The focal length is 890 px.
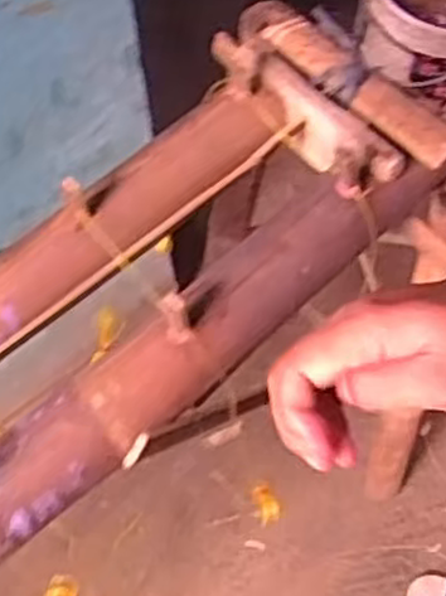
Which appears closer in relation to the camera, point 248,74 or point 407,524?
point 248,74

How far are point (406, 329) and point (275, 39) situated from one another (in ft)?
1.506

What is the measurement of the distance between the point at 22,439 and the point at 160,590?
3.008ft

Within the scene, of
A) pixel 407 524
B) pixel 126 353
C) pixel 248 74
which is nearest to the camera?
pixel 126 353

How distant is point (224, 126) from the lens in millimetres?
772

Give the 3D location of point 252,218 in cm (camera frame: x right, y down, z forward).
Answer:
(4.6, -12.5, 138.9)

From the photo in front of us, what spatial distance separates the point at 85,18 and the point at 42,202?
0.276 m

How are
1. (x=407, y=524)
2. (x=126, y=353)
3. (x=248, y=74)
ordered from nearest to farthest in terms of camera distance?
(x=126, y=353), (x=248, y=74), (x=407, y=524)

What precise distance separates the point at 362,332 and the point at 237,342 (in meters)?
0.276

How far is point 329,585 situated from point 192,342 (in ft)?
3.135

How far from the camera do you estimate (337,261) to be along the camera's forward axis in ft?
2.386

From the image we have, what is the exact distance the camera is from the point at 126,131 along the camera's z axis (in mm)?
1152

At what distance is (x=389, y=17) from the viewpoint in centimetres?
156.2

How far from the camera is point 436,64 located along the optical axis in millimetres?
1595

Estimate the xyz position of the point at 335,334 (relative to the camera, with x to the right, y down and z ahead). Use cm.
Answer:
(5.4, 1.7, 42.5)

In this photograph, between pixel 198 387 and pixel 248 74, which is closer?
pixel 198 387

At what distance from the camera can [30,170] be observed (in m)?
1.095

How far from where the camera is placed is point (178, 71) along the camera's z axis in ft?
7.209

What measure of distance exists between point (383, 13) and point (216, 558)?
38.91 inches

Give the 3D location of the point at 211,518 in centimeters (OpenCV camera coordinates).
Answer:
(-1.6, 36.3, 155.8)

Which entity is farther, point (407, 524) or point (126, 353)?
point (407, 524)

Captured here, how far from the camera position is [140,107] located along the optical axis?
1139mm

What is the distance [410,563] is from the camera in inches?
59.42
